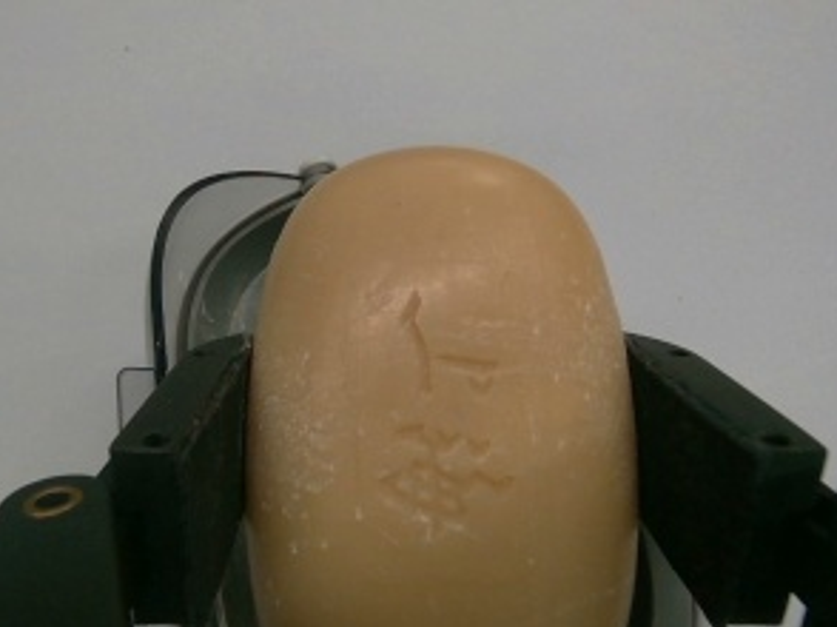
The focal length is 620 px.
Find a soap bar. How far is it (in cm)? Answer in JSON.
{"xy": [439, 431], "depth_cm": 7.4}
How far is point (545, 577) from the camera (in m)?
0.072
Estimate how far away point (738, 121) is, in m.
0.222
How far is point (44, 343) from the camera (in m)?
0.176
